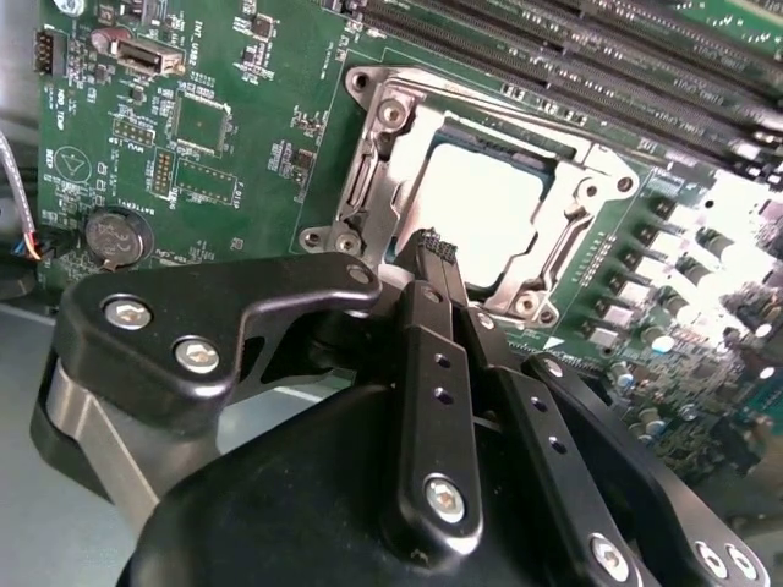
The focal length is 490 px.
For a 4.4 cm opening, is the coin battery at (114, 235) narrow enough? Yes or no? Yes
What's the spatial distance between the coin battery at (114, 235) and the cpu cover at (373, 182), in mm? About 94 mm
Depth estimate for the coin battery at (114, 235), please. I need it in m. About 0.170 m
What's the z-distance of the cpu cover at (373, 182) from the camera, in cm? About 16.0 cm
